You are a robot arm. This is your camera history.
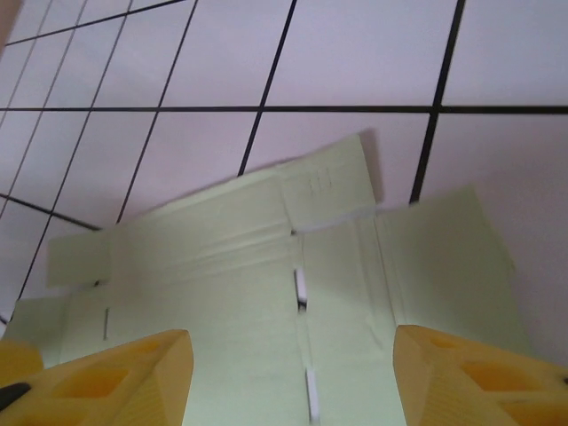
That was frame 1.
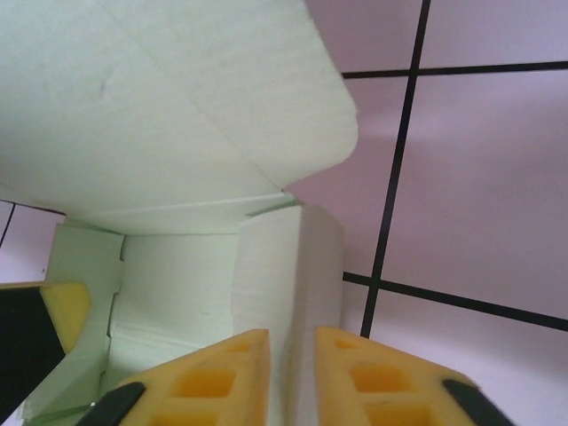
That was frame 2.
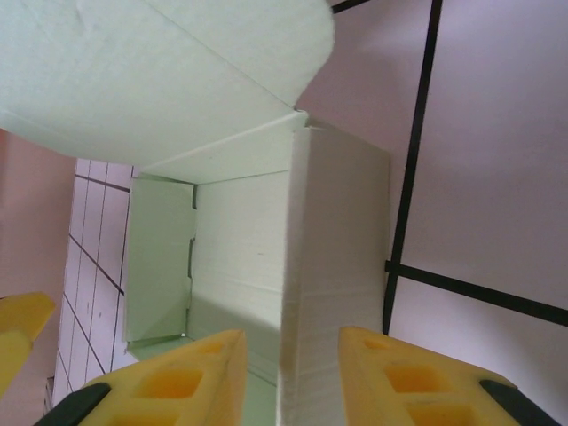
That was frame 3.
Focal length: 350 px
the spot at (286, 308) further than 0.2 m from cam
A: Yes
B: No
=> B: No
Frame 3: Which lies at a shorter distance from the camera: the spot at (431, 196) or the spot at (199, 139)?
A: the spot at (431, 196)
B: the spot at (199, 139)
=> A: the spot at (431, 196)
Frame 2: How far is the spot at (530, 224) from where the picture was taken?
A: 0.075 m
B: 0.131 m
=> B: 0.131 m
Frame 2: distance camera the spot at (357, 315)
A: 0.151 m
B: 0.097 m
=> A: 0.151 m
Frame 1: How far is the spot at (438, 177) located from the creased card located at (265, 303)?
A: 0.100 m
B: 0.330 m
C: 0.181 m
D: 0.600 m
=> A: 0.100 m
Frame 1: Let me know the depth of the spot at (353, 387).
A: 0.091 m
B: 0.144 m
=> B: 0.144 m
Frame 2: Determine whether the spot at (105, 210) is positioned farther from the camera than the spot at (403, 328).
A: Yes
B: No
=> A: Yes
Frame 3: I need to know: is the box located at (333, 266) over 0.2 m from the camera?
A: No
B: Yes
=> A: No
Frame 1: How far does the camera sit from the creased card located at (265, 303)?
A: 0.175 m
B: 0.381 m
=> A: 0.175 m
